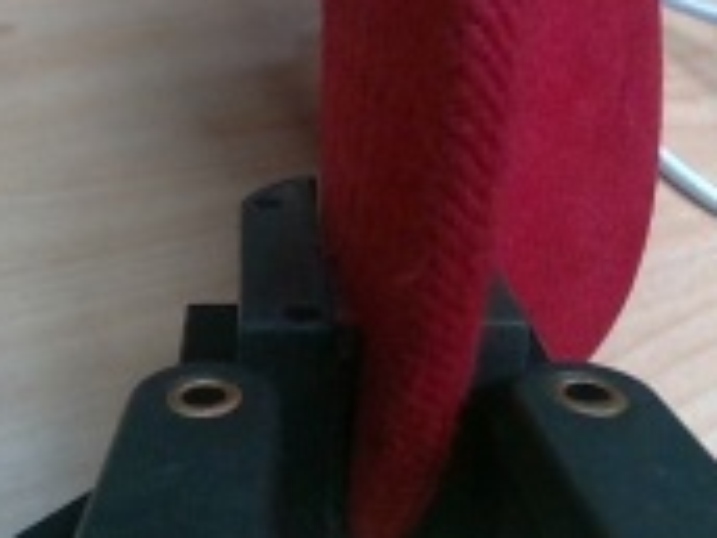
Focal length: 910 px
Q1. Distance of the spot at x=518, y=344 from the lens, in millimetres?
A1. 86 millimetres

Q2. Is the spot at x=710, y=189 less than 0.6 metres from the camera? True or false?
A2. true

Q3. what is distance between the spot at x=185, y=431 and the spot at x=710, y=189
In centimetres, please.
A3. 23.0 centimetres

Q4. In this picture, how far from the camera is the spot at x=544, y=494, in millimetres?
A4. 71 millimetres

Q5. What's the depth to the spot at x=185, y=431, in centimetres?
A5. 7.0 centimetres

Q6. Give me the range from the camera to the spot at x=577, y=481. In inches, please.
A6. 2.7 inches

